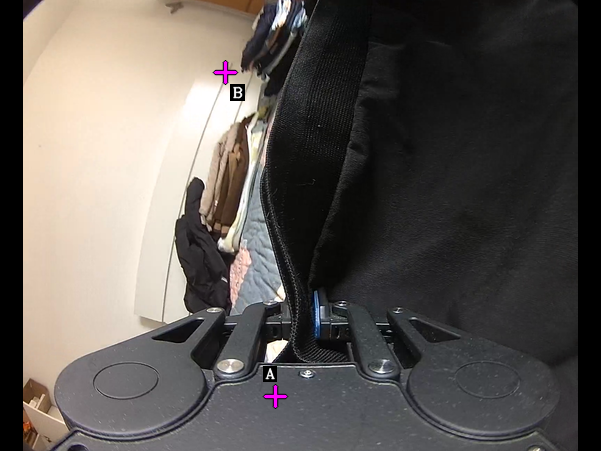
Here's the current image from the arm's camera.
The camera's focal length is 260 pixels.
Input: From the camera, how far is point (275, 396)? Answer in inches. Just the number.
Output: 2.0
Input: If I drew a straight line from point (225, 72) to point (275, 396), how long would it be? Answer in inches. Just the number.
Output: 70.3
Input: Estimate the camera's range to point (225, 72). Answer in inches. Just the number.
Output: 55.2
